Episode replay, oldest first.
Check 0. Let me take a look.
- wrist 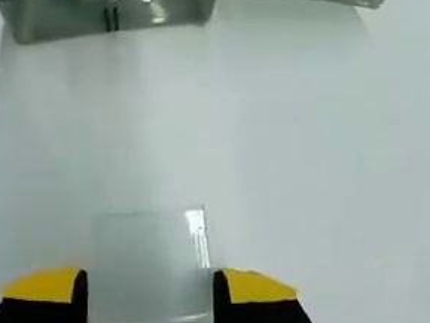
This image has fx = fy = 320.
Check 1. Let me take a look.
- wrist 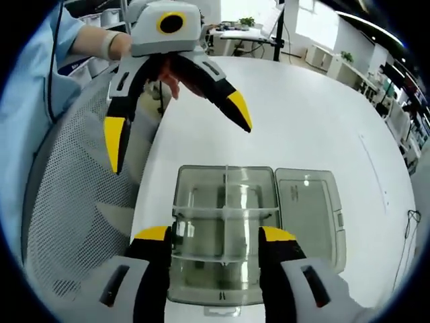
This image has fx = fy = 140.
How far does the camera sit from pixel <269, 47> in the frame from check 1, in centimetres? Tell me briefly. 152.6 centimetres from the camera.
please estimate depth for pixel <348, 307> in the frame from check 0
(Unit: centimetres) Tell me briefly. 13.5 centimetres or so.
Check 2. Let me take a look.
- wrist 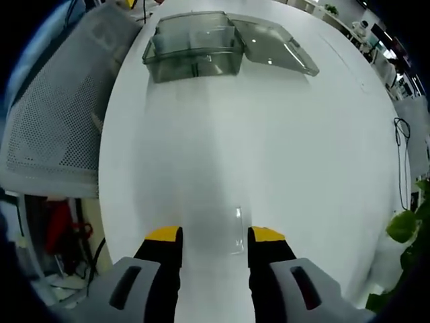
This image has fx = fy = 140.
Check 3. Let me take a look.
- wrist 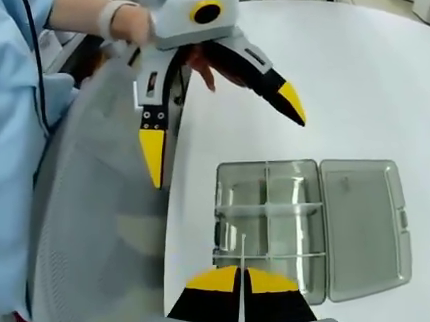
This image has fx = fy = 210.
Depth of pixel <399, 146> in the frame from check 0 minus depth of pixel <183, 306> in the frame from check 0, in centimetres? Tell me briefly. 4.8 centimetres more distance.
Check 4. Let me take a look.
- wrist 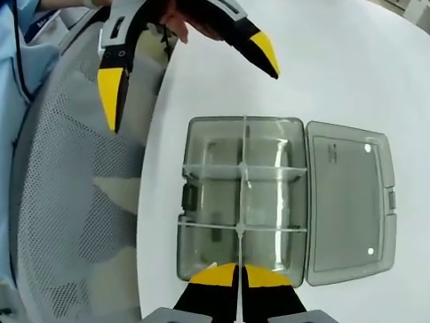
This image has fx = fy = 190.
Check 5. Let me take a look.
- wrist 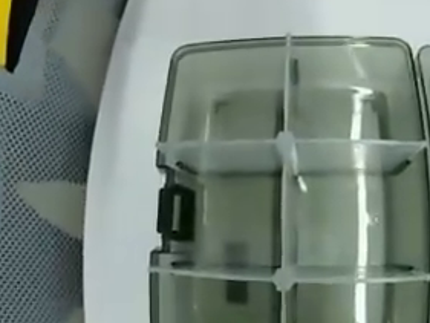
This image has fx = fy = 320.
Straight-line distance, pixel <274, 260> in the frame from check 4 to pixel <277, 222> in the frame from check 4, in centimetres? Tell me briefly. Straight line: 4.2 centimetres.
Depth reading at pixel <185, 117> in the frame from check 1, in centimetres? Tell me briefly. Maybe 28.7 centimetres.
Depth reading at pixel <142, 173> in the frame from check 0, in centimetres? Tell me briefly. 13.4 centimetres from the camera.
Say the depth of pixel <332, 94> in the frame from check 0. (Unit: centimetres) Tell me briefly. Depth: 16.9 centimetres.
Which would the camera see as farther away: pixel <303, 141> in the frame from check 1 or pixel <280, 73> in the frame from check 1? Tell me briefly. It would be pixel <280, 73> in the frame from check 1.
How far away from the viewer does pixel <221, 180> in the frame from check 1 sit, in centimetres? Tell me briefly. About 18.7 centimetres from the camera.
